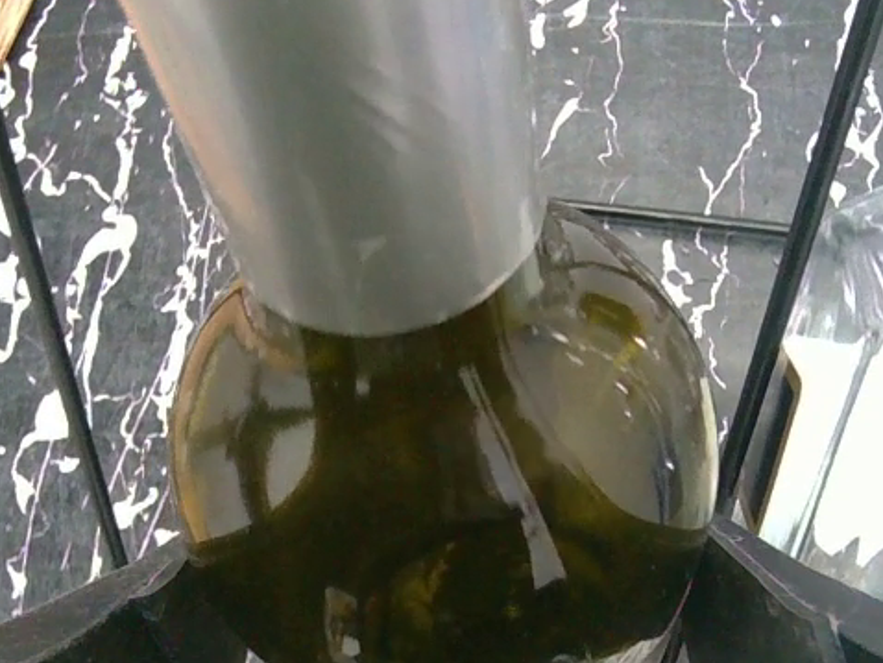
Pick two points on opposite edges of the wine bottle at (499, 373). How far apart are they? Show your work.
Actual size ~ 6.7 cm
Opposite edges: (172, 414), (696, 349)
Size in the image = sqrt((696 - 172)**2 + (414 - 349)**2) = 528 px
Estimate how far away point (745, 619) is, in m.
0.106
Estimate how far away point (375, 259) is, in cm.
7.0
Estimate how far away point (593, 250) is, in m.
0.098
